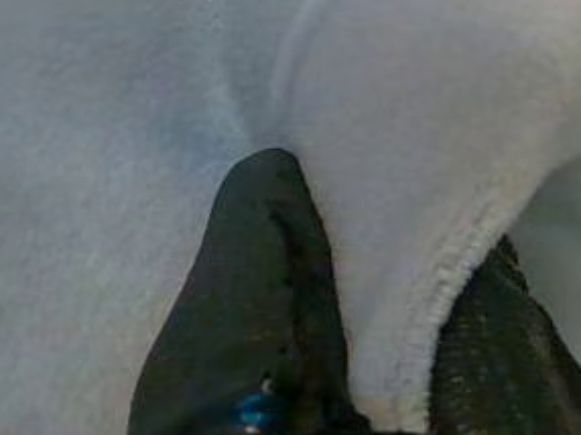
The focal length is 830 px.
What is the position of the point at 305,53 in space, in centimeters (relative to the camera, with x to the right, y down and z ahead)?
(0.2, -2.0, 10.1)

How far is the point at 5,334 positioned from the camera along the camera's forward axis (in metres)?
0.097

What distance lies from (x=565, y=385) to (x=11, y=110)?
81mm

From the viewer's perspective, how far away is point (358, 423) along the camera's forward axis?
64mm

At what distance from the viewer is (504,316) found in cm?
6.6

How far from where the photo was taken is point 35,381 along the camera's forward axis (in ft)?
0.303

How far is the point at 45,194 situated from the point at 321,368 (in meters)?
0.056

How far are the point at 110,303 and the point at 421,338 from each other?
0.142 feet

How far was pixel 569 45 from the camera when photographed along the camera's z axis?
8.5 centimetres

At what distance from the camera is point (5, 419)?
90 mm

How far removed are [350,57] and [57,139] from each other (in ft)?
0.141

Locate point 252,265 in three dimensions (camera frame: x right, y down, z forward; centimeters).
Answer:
(-0.3, 0.4, 7.0)

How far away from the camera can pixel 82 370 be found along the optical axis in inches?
3.59

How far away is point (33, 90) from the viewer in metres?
0.113

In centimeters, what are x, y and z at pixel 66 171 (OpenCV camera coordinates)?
(-3.0, -0.6, 10.8)

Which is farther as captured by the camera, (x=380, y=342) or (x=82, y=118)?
(x=82, y=118)

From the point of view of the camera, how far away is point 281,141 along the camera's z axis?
0.090 metres

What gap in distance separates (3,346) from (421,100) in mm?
55

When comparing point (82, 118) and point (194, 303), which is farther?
point (82, 118)

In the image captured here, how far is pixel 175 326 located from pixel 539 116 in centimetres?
3.8

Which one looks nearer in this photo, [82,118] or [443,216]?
[443,216]
